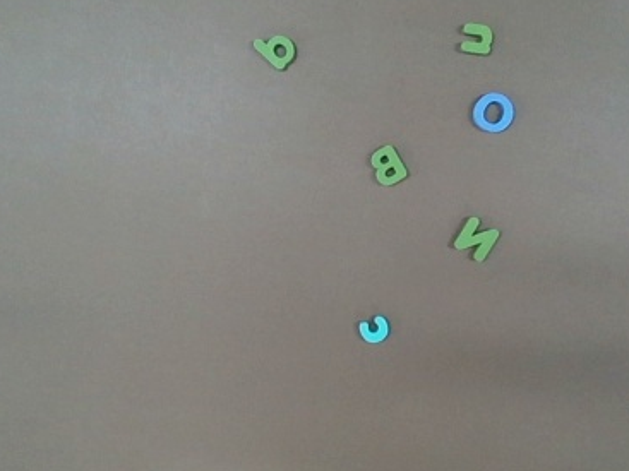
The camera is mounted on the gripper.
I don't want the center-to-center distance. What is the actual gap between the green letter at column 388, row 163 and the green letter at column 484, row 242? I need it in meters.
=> 0.066 metres
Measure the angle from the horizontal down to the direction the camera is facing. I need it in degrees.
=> 83°
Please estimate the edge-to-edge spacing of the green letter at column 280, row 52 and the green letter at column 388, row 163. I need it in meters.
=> 0.104 metres
